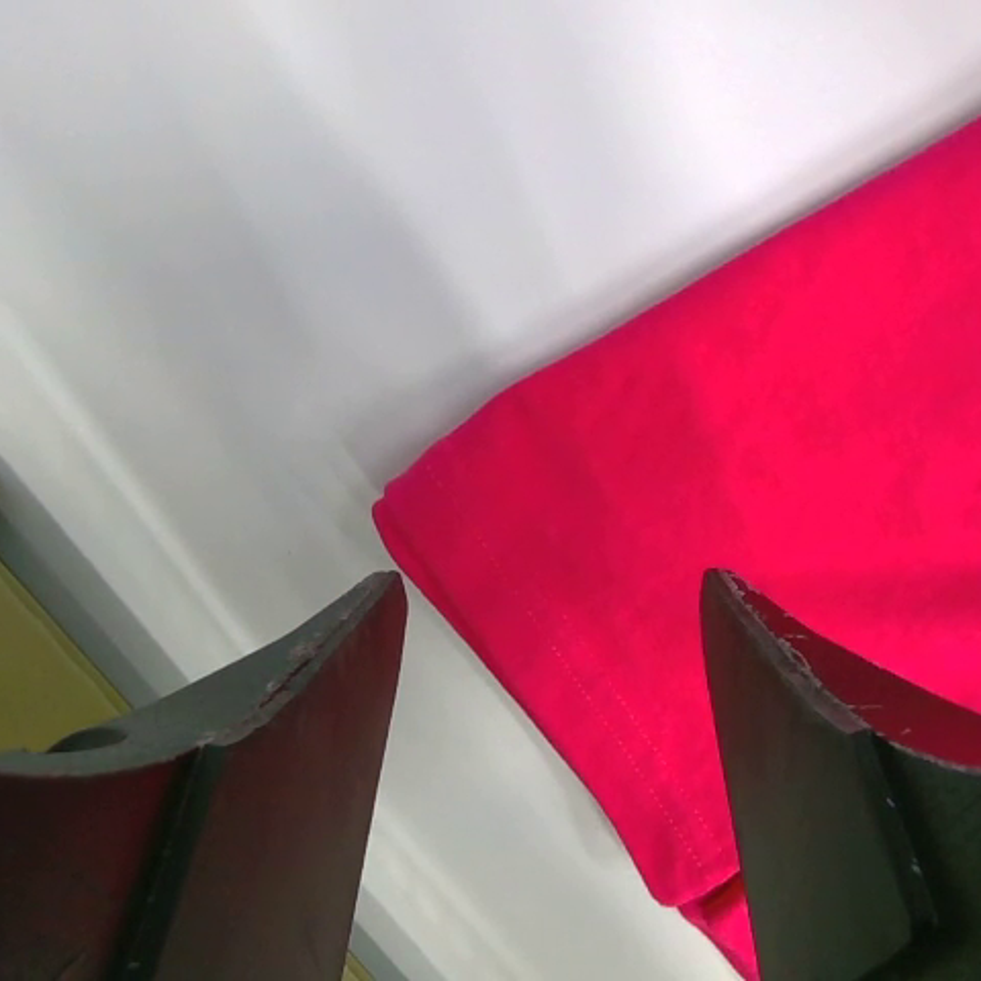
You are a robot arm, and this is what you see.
How much further along its pointing direction must the tool tip go to reach the level of the red cloth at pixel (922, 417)? 4.3 centimetres
Do we move right or left to line up with the red cloth? Right
